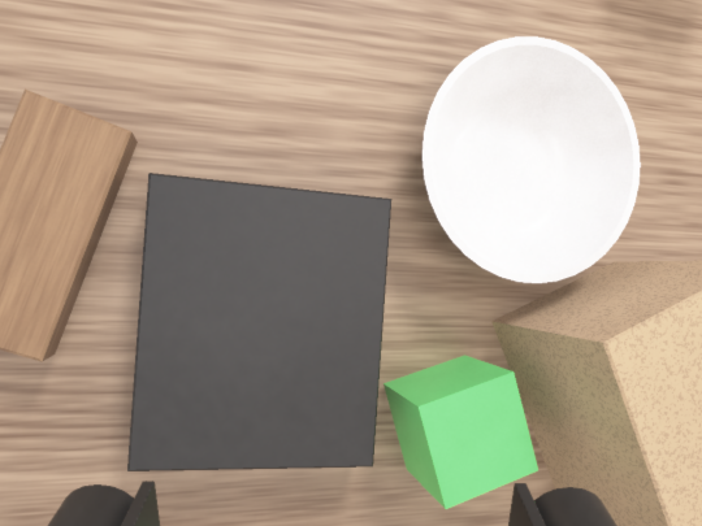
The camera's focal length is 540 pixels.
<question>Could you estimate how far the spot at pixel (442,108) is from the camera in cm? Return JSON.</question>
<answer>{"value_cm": 20.5}</answer>
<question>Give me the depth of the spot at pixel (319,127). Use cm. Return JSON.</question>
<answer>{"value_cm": 21.5}</answer>
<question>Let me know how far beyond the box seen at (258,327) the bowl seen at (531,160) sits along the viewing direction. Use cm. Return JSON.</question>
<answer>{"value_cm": 4.9}</answer>
